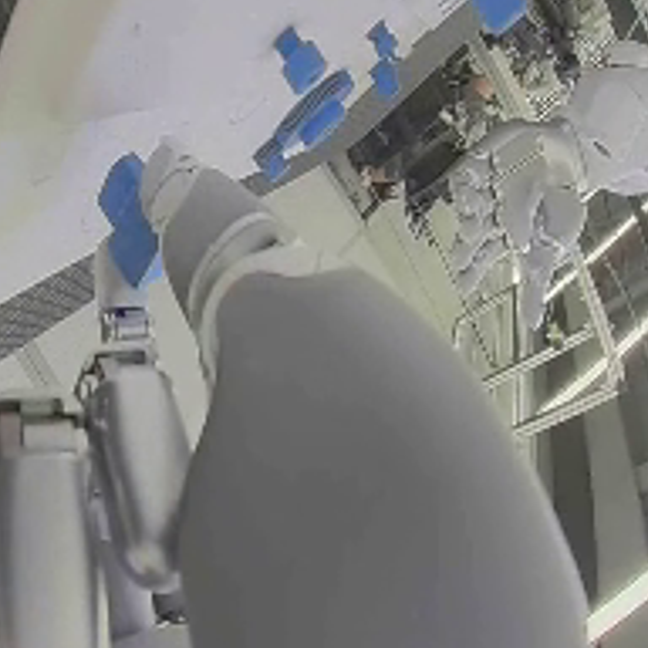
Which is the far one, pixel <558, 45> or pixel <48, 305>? pixel <558, 45>
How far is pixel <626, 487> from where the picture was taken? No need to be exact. 8 feet
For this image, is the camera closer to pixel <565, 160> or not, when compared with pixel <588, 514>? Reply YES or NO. YES
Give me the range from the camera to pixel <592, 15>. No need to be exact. 8 feet
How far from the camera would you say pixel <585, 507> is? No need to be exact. 8 feet
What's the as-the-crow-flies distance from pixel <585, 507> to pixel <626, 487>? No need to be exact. 1 foot
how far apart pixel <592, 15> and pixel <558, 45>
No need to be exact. 8 feet
